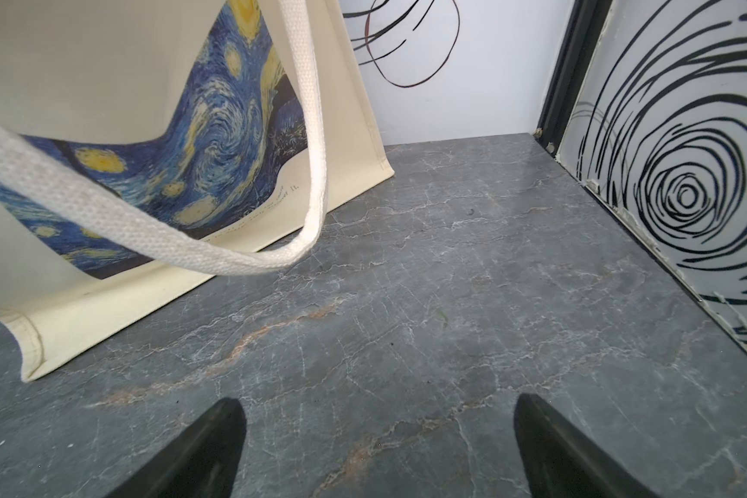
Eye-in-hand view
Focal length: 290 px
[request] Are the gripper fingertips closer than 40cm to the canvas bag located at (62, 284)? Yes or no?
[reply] yes
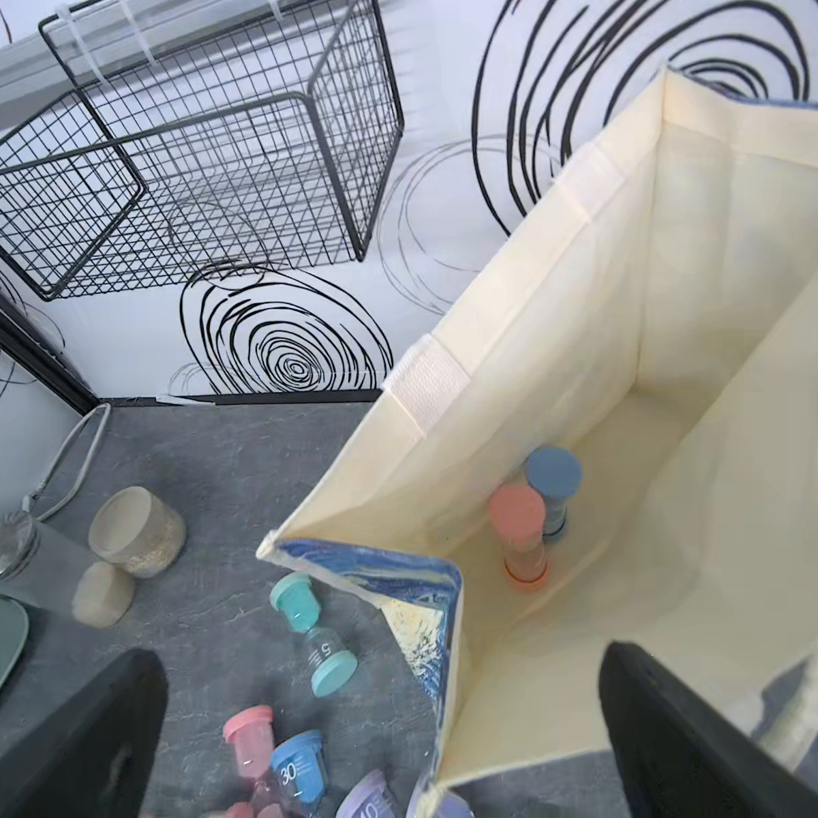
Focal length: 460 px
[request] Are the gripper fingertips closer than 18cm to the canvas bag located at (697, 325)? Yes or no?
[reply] no
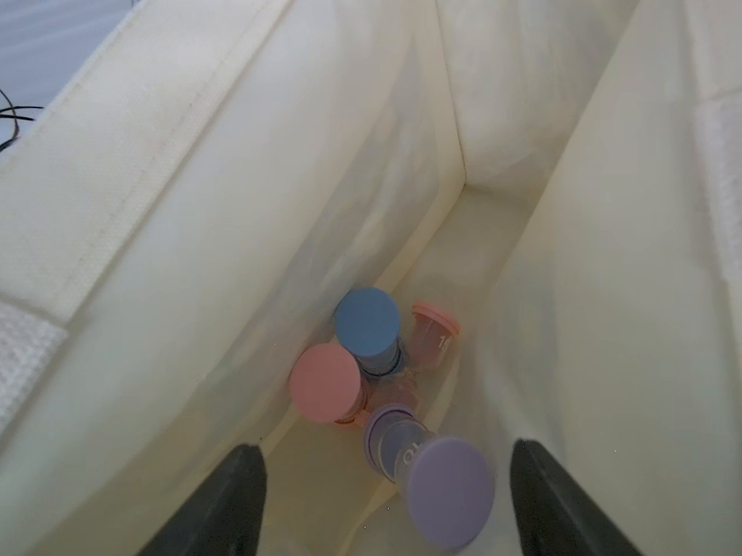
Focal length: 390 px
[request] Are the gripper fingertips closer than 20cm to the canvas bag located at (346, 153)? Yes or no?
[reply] yes
